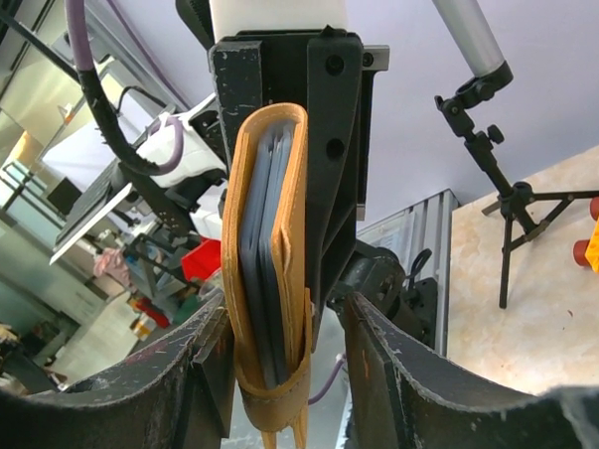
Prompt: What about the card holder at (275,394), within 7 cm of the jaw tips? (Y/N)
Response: Y

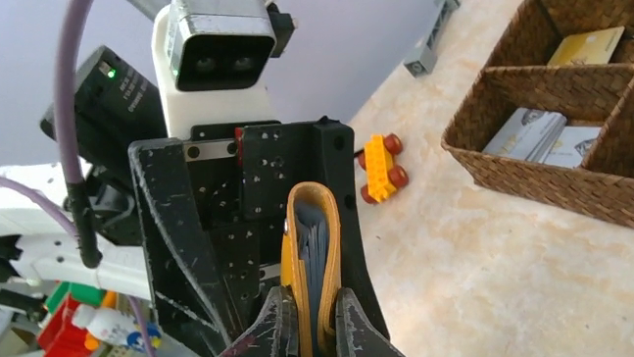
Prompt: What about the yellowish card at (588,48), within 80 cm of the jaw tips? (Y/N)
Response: Y

